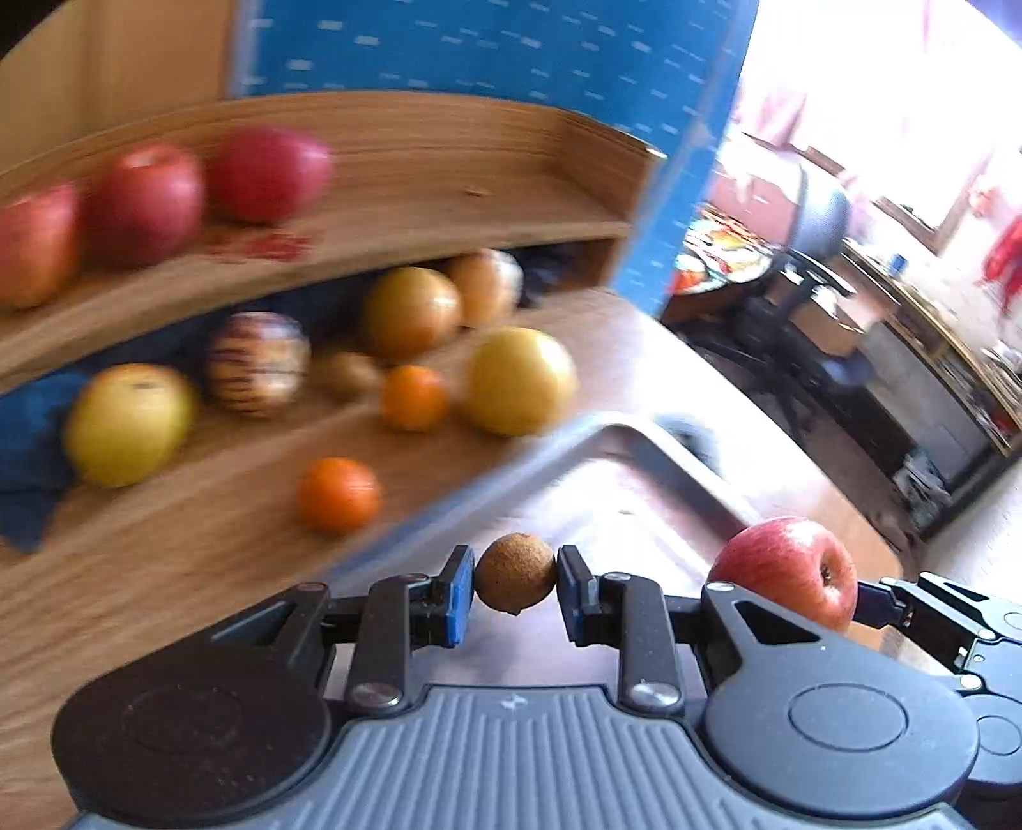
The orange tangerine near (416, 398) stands 3.0 cm high.
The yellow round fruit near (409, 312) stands 5.0 cm high.
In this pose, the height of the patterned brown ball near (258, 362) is 5.0 cm.
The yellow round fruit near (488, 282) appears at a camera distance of 28.8 cm.
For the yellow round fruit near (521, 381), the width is 5.8 cm.
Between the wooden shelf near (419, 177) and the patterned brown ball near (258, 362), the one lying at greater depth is the wooden shelf.
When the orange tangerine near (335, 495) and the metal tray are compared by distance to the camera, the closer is the orange tangerine.
